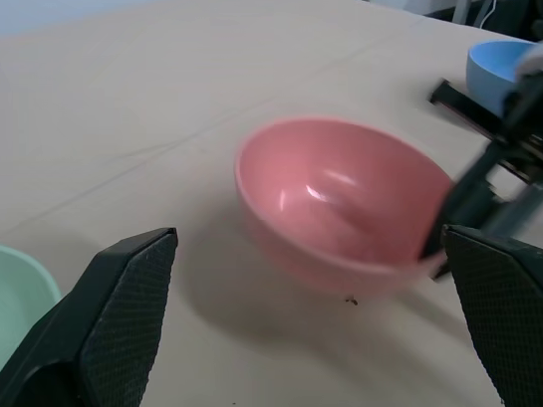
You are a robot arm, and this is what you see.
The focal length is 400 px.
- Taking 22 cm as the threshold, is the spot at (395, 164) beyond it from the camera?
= yes
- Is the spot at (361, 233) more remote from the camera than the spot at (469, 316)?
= yes
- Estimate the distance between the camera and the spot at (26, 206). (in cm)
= 30.6
